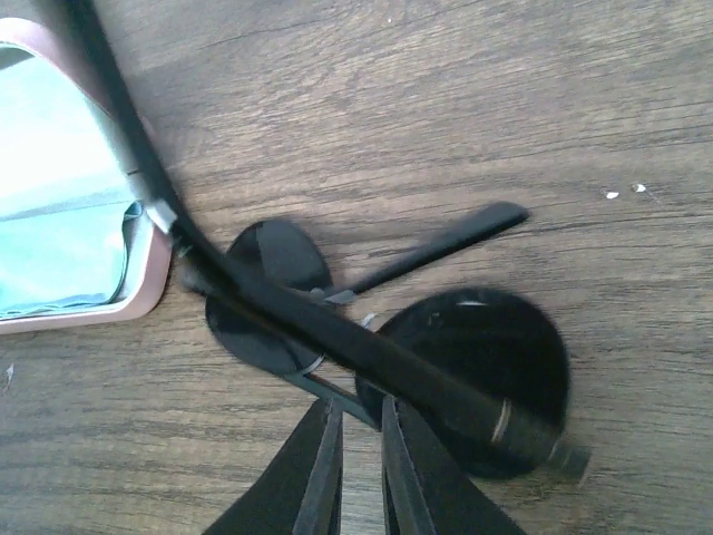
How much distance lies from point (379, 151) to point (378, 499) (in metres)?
0.13

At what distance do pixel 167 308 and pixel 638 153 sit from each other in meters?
0.19

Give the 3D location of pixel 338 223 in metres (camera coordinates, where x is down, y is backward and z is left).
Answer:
(-0.017, -0.172, 0.006)

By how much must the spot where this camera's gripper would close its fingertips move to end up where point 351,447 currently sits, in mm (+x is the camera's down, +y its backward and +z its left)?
(24, -45, 3)

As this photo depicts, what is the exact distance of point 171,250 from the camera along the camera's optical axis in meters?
0.19

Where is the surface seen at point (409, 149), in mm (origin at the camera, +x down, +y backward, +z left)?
(-46, -172, -22)

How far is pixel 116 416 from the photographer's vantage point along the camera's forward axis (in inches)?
7.01

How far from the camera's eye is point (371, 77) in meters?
0.19

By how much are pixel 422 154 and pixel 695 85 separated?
91 mm

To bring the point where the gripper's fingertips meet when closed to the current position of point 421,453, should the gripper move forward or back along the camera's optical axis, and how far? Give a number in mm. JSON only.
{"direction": "back", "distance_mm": 27}

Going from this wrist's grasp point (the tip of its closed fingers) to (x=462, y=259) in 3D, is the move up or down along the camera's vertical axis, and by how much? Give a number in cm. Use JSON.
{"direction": "up", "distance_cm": 3.7}

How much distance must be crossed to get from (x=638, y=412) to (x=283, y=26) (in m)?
0.23

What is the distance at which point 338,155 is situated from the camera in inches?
7.24

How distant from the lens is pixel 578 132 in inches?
5.87

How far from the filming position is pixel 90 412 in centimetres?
18.4

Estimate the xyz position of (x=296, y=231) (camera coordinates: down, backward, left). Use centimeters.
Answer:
(-1.5, -17.5, 2.3)

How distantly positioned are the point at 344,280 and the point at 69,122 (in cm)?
14.6

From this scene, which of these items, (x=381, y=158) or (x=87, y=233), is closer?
(x=381, y=158)

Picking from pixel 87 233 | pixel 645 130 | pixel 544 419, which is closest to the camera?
pixel 544 419

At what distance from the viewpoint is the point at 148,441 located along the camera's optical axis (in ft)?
0.55

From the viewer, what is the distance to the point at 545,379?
0.12 m

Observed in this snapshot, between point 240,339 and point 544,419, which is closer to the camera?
point 544,419

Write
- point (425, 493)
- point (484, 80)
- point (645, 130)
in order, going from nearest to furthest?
point (425, 493) < point (645, 130) < point (484, 80)

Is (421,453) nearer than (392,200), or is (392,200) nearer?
(421,453)

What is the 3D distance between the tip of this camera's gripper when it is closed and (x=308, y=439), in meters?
0.02

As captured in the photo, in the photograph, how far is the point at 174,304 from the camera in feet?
0.62

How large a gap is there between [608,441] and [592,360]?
0.071 feet
